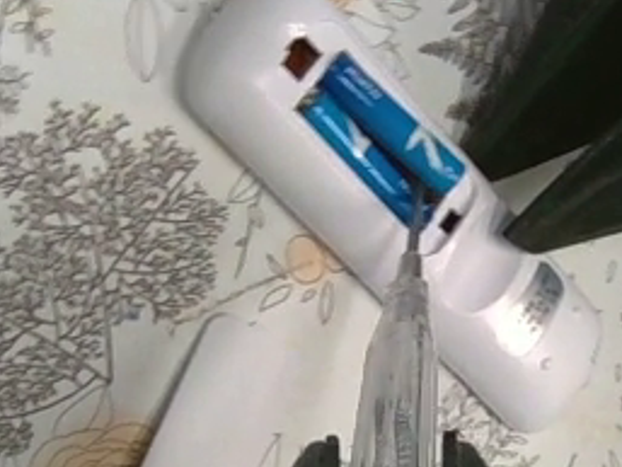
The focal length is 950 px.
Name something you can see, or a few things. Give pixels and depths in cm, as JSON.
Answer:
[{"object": "thin silvery metal rod", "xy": [398, 385], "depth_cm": 15.2}]

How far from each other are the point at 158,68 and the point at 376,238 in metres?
0.07

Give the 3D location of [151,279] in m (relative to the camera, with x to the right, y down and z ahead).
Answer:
(-0.037, 0.011, 0.229)

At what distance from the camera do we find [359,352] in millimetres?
253

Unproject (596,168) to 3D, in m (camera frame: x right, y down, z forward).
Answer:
(0.071, -0.016, 0.234)

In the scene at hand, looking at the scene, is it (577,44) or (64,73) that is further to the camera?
(577,44)

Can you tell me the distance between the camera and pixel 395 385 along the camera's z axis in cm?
15.2

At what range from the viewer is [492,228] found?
0.25 m

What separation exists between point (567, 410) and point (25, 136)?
17.4cm

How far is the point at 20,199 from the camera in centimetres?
21.7

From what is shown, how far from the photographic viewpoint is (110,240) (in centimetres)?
22.5

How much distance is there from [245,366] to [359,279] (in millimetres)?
40

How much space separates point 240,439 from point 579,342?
0.10 meters

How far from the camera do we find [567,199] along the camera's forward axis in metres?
0.24

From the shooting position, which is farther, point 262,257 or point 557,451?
point 557,451

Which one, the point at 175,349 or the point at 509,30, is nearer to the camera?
the point at 175,349

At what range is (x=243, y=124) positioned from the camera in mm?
228

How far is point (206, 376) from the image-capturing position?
231 millimetres
